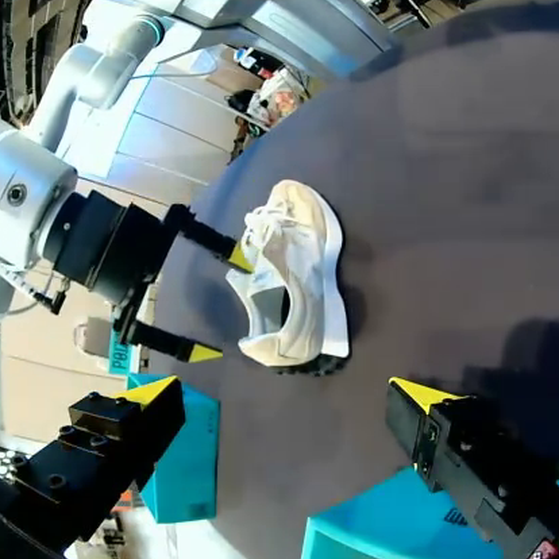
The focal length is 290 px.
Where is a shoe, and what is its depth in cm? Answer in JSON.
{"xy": [292, 238], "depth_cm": 33.1}
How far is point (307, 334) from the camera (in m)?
0.31
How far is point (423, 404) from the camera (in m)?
0.07
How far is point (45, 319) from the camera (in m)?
1.71
